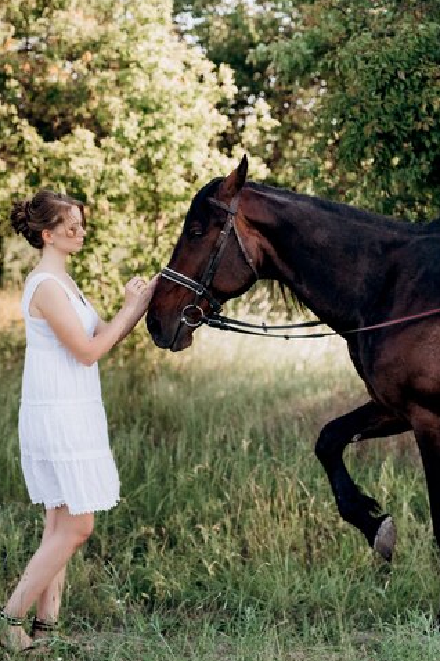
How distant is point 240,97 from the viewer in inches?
602

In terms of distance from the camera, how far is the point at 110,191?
1052 cm

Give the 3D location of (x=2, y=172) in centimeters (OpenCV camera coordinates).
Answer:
(-252, -182, 1175)

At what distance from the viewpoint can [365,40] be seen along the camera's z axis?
636 cm

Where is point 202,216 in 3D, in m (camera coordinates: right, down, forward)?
(-0.08, -0.53, 4.77)

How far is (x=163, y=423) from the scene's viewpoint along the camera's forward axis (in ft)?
26.2

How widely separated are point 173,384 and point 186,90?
3.38m

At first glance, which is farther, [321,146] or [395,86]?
[321,146]

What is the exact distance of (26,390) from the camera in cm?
445

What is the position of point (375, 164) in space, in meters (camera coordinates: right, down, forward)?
(1.02, -1.09, 6.63)

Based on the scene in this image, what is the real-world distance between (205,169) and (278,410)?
11.7 feet

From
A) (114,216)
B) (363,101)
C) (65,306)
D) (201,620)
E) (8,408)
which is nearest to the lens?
(65,306)

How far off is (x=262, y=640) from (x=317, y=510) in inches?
74.6

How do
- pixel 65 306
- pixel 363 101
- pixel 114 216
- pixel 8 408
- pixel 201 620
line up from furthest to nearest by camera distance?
pixel 114 216 > pixel 8 408 > pixel 363 101 > pixel 201 620 > pixel 65 306

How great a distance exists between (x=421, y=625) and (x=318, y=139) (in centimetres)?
396

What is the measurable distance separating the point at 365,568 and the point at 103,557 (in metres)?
1.56

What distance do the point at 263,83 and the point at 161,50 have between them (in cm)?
434

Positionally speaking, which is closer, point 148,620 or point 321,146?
point 148,620

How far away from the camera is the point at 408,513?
6073 mm

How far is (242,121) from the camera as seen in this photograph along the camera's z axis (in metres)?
14.2

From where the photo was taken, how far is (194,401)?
27.1 feet

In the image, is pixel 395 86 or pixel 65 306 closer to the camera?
pixel 65 306

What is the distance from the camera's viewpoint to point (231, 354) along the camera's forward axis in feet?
33.5
